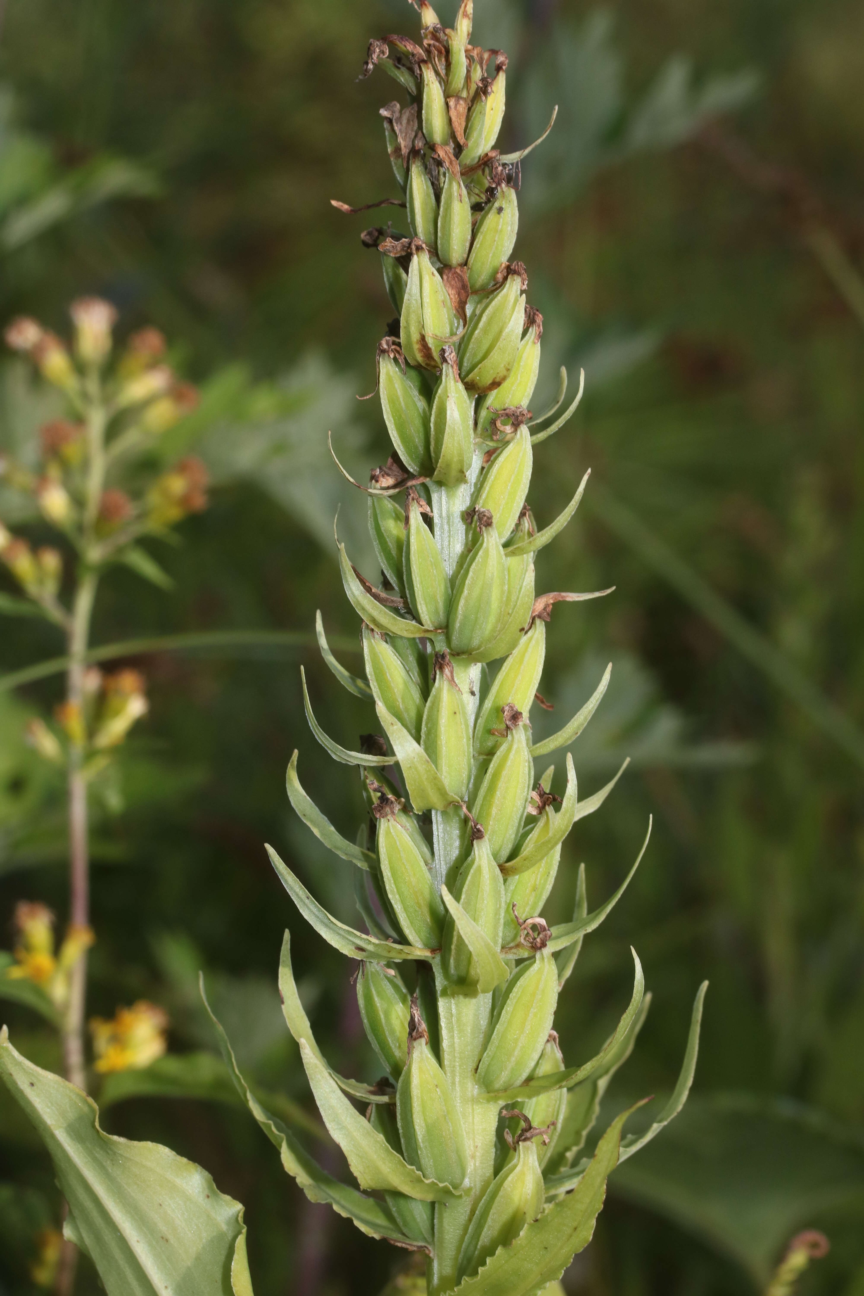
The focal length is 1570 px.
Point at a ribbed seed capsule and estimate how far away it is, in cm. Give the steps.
Location: (429, 1113)
Endpoints: (412, 1002), (444, 1182)
Span in the image = sqrt((444 - 412)**2 + (1182 - 1002)**2) = 183 px
True span ~ 1.4 cm
Depth = focal length * true span / span in the image = 1570 * 1.4 / 183 = 12.0 cm
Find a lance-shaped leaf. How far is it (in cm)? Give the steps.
Location: (306, 1165)
Endpoints: (202, 984), (402, 1245)
Span in the image = sqrt((402 - 202)**2 + (1245 - 984)**2) = 329 px
True span ~ 2.7 cm
Depth = focal length * true span / span in the image = 1570 * 2.7 / 329 = 12.9 cm
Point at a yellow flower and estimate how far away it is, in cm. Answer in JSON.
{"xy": [130, 1037], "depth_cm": 17.1}
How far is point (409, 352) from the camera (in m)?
0.13
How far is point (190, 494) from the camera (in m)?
0.20
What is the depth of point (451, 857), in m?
0.13
